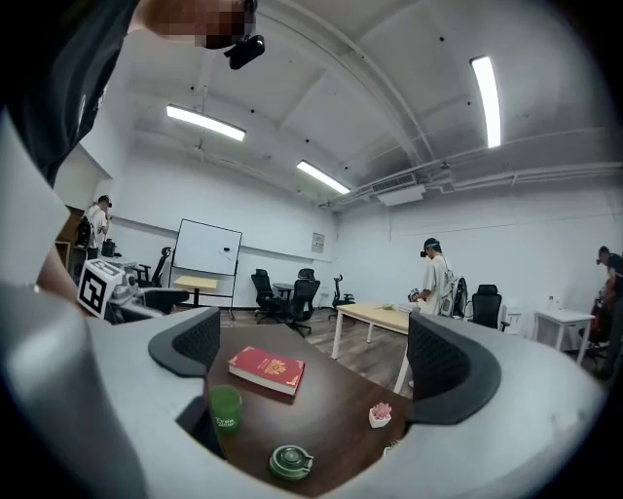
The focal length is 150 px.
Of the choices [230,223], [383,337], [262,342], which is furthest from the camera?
[230,223]

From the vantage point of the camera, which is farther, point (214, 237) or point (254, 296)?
point (254, 296)

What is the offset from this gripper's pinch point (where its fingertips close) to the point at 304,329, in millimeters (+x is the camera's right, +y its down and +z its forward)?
(-114, 1696, 2595)

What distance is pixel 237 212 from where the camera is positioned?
10.120 feet

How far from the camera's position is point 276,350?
0.675 metres

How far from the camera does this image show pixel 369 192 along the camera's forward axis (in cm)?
326.9

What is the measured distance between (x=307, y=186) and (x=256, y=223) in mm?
1634

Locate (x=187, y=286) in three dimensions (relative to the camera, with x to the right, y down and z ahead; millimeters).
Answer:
(-1726, 606, 1667)

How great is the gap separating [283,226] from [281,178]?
1.193 metres

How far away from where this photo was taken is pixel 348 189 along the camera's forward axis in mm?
2836

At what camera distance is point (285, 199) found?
3.810m

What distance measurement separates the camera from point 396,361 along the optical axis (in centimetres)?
161.2

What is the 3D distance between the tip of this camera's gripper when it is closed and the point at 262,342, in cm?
85.9

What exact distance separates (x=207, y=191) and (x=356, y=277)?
13.751 feet

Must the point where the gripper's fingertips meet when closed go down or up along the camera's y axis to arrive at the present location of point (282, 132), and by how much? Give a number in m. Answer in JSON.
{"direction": "up", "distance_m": 2.062}

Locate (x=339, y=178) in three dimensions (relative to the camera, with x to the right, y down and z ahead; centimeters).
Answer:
(72.1, -159.6, 344.5)

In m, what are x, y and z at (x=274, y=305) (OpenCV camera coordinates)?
(-0.747, 1.291, 2.851)

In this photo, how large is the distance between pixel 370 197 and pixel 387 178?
4.305ft

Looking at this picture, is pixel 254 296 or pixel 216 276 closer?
pixel 216 276

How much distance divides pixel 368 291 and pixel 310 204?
9.576 ft

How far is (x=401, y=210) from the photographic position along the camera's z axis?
123.89 inches

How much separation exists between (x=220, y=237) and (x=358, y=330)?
3492 millimetres

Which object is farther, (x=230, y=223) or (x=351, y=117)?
(x=230, y=223)

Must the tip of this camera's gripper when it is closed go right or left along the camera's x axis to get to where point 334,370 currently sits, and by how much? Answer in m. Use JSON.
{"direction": "right", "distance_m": 0.117}

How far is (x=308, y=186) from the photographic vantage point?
3778mm

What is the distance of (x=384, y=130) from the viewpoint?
1.973 m

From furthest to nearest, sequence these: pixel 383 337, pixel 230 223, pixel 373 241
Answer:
pixel 373 241
pixel 230 223
pixel 383 337
